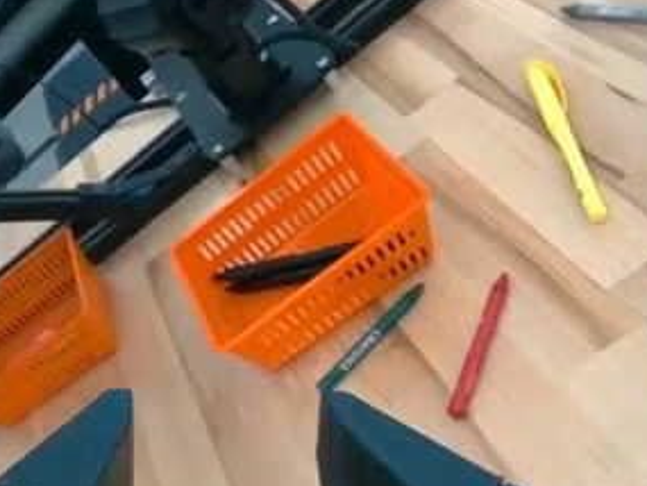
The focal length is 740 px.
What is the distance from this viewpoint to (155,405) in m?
0.507

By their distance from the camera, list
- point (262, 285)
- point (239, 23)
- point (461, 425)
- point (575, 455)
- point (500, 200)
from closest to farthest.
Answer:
point (575, 455) < point (461, 425) < point (500, 200) < point (262, 285) < point (239, 23)

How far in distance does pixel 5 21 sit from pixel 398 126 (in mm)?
646

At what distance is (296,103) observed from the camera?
621mm

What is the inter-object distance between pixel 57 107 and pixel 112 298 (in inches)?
80.27

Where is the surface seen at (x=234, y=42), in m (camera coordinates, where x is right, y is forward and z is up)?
(-0.071, 0.582, 0.156)

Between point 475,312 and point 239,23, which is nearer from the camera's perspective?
point 475,312

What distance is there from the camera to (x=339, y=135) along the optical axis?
0.508 m

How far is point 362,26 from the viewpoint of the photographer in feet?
2.059

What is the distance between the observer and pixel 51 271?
1.986ft

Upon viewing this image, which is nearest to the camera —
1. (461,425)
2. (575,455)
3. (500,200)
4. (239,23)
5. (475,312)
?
(575,455)

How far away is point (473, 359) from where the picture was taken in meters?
0.416

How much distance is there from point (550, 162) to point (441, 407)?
6.55 inches

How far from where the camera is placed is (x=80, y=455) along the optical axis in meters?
0.076

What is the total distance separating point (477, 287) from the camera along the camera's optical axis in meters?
0.448

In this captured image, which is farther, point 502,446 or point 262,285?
point 262,285

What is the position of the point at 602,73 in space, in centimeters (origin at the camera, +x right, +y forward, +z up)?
(16.5, 50.2, 10.2)

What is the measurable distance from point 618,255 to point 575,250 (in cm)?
2.1

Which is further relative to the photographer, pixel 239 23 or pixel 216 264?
pixel 239 23

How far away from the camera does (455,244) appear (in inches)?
18.68

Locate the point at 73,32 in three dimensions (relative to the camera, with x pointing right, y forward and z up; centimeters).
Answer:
(-31.8, 91.2, 26.9)

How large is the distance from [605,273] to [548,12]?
0.726 feet

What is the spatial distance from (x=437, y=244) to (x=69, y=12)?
63.6 cm
